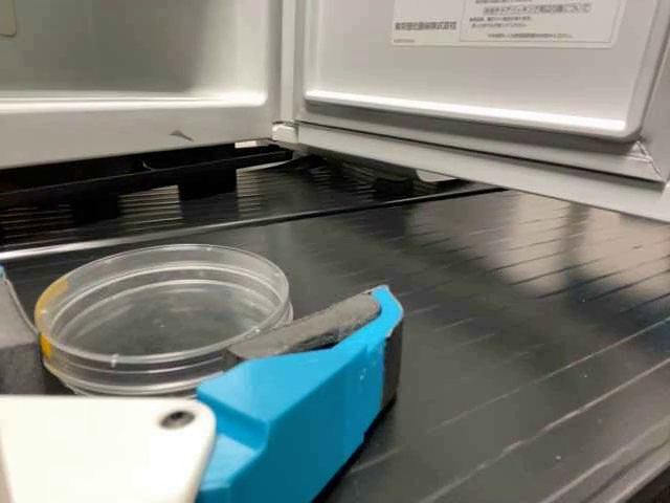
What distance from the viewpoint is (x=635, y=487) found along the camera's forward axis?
0.456ft

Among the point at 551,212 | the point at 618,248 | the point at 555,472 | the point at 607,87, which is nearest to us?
the point at 555,472

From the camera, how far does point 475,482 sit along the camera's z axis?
136mm

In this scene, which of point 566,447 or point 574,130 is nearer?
point 566,447

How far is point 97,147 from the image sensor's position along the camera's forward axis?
1.049 ft

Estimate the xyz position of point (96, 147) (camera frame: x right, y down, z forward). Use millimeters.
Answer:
(-158, -68, 319)

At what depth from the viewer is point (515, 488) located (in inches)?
5.31

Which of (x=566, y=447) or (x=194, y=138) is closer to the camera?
(x=566, y=447)

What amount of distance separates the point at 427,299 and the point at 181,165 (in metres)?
0.24

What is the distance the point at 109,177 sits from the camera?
1.045 feet

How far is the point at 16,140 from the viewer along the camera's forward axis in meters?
0.27

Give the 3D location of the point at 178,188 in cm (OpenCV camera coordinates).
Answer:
(-12.8, -5.0, 39.3)

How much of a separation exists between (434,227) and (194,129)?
8.40 inches

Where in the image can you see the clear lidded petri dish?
(158, 312)

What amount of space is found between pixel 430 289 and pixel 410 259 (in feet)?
0.13

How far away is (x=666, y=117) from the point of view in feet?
0.79

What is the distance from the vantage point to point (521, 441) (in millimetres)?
152

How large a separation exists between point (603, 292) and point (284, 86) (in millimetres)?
334
